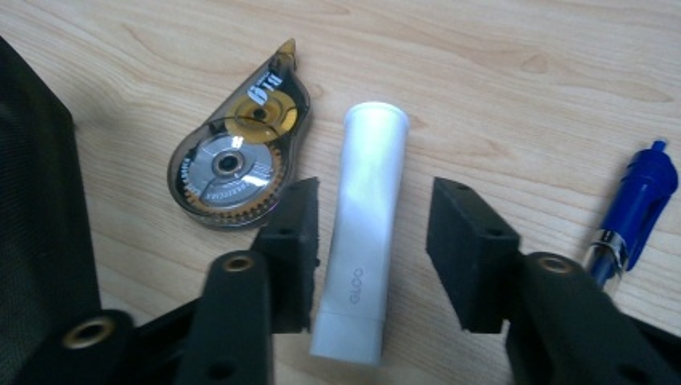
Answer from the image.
[request] More than 4 centimeters wide: is that true of the white glue stick? (Y/N)
[reply] N
[request] Guess how far the white glue stick is from the lens. [cm]
[reply] 9.0 centimeters
[request] How long is it, the round tape dispenser (cm)?
[reply] 7.0 centimeters
[request] how far the white glue stick at [350, 316] from the round tape dispenser at [233, 161]
[cm]
[reply] 7.9 centimeters
[request] What is the true length of the white glue stick, not its size in pixels (cm)?
[reply] 7.6 centimeters
